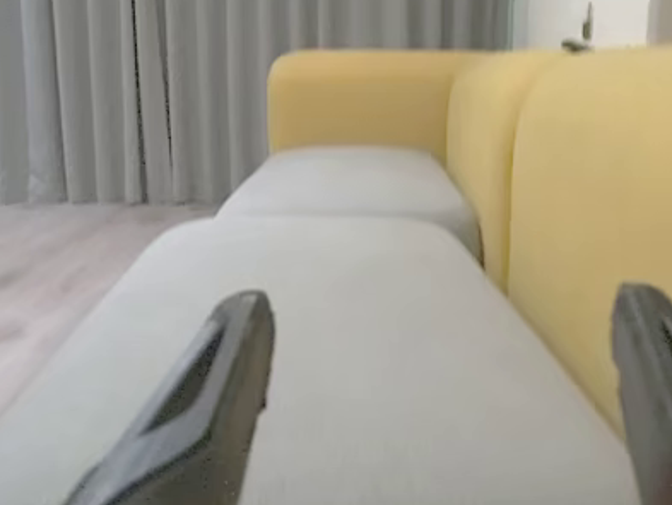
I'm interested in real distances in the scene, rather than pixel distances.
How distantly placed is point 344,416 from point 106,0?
3.25 m

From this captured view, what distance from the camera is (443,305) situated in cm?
100.9

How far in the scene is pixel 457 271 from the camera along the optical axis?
118.2 cm

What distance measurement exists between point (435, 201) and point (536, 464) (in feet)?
4.12

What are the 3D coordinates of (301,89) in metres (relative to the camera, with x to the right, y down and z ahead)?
(-0.109, -0.545, 2.857)

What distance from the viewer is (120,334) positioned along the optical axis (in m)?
0.93

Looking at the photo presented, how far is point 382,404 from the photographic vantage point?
2.373 feet

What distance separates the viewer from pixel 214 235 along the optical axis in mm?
1405

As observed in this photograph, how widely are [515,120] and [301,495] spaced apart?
1112 mm

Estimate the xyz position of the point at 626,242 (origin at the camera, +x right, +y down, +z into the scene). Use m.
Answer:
(0.291, -0.010, 0.819)

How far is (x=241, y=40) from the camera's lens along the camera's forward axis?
359.2cm

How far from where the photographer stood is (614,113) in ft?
3.02

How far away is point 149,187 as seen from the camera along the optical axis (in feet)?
12.26

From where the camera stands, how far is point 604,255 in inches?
35.79

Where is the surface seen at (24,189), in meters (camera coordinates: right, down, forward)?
(-1.310, -0.270, 3.754)

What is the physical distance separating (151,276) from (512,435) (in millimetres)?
660
